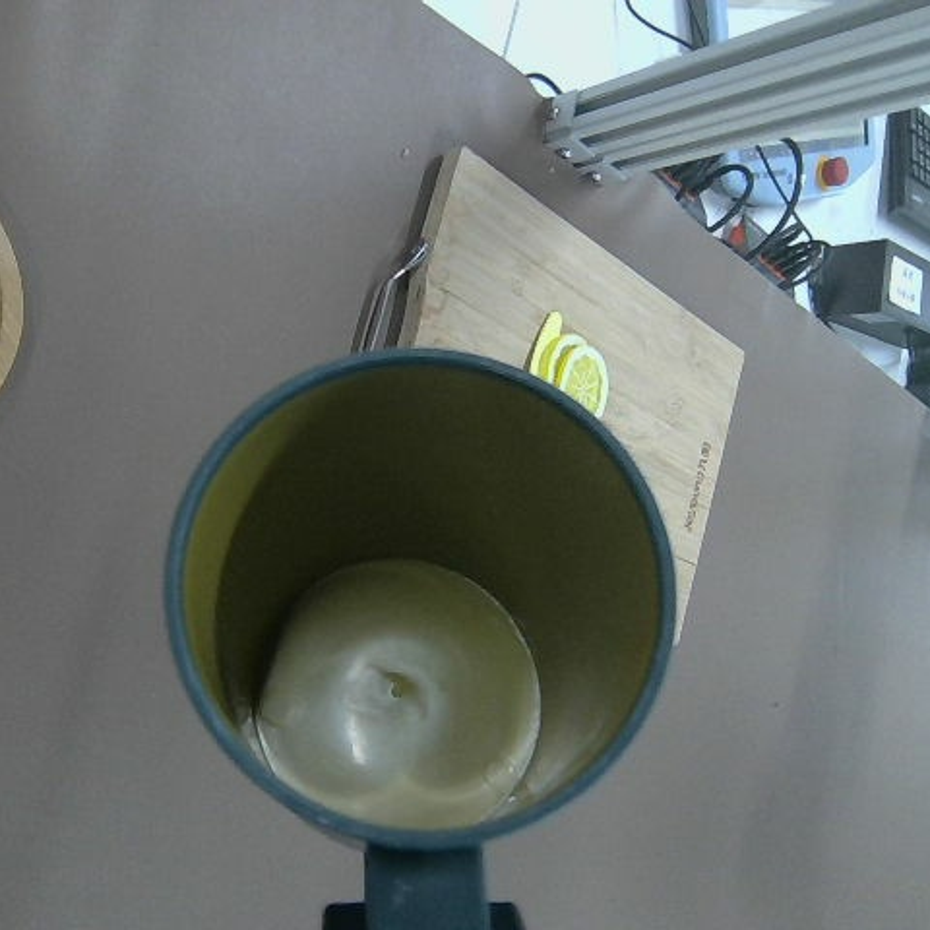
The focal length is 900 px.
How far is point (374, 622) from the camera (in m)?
0.20
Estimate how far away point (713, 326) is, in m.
0.71
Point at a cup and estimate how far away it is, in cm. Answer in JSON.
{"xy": [363, 688], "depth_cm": 19.2}
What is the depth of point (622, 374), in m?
0.62
